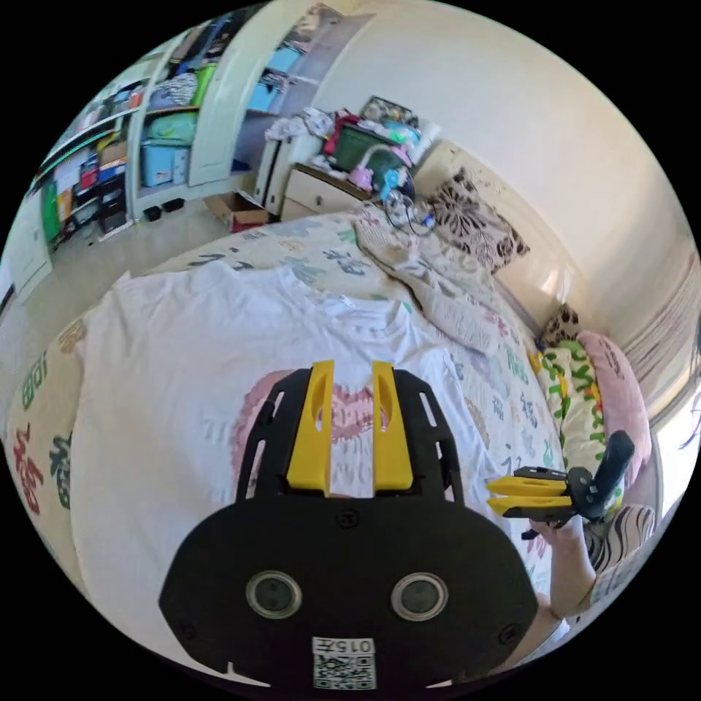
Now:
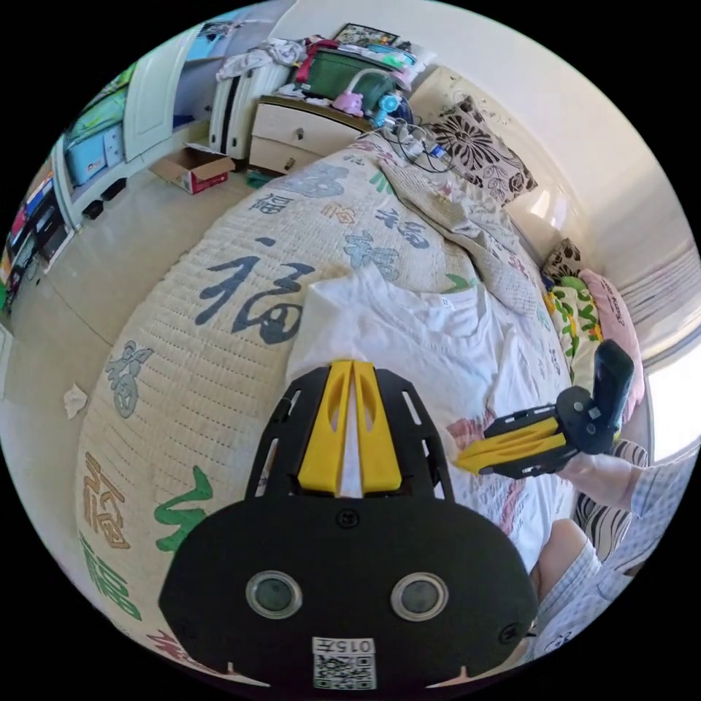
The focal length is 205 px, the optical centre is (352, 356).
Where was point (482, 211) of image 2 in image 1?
[458, 270]
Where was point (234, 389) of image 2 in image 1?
[175, 300]
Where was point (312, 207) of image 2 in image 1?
[275, 240]
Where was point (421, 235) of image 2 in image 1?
[361, 268]
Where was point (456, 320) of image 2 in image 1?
[353, 314]
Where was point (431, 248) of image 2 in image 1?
[365, 277]
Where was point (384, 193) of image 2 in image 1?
[346, 242]
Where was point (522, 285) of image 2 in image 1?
[469, 318]
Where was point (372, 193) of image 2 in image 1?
[334, 240]
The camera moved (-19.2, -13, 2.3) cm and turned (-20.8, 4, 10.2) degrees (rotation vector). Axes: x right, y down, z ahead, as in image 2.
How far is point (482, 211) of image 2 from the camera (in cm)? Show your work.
Match in image 1: (458, 270)
Lens distortion: too large to triangulate
Depth ~ 57.8 cm
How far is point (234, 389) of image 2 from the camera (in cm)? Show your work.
Match in image 1: (175, 300)
Lens distortion: too large to triangulate
Depth ~ 14.5 cm
